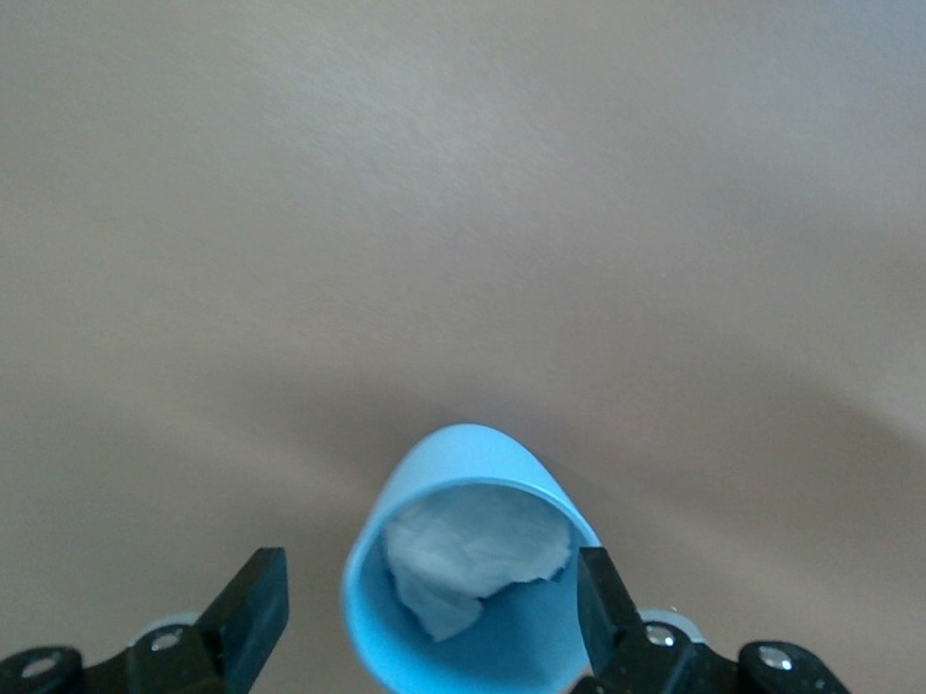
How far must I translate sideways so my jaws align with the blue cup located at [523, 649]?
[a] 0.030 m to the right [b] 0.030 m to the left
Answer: a
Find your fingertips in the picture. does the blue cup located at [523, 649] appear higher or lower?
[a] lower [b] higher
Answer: a
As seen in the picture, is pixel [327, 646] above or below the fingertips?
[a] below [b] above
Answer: a
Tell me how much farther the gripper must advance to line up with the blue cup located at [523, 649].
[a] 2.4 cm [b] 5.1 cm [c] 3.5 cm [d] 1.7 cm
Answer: c
